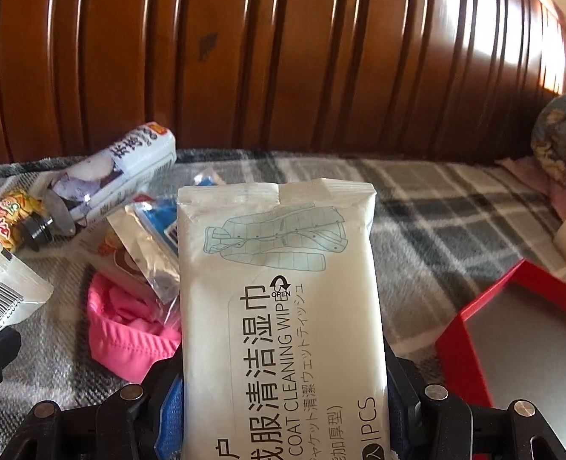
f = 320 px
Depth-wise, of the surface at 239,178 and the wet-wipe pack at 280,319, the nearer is the wet-wipe pack at 280,319.
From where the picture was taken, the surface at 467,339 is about 181 millimetres away.
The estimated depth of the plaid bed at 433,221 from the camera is 346 millimetres.
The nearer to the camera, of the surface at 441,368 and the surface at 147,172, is the surface at 441,368.
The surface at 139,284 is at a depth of 188 millimetres.
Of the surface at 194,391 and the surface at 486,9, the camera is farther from the surface at 486,9.
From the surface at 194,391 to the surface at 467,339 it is 190 millimetres.
